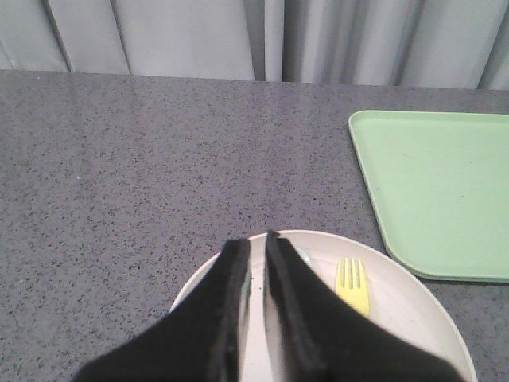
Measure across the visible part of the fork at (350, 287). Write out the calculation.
Physical size: about 2.3 cm
Opposite edges: (336, 287), (367, 287)
Size in pixels = 367 - 336 = 31 px
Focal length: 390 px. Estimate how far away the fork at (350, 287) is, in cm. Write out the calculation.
Depth = focal length * physical size / size in pixels = 390 * 2.3 / 31 = 28.9 cm
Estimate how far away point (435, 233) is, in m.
0.359
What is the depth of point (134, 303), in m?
0.296
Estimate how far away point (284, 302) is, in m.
0.084
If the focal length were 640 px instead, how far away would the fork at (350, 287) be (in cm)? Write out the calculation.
Depth = focal length * physical size / size in pixels = 640 * 2.3 / 31 = 47.5 cm
